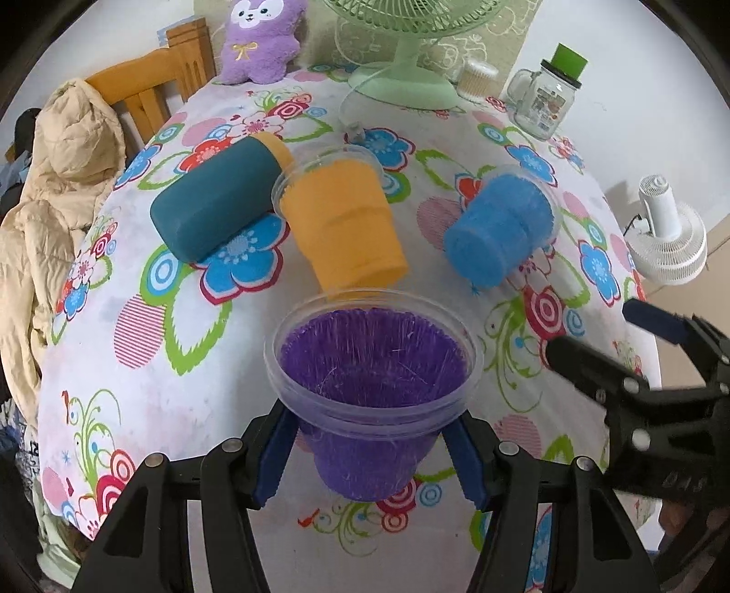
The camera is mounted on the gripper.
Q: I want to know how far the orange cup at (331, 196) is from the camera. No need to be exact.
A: 14 cm
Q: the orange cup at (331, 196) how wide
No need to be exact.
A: 6 cm
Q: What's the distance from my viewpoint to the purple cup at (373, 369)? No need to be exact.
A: 12 cm
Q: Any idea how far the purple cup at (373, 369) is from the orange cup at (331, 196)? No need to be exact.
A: 9 cm
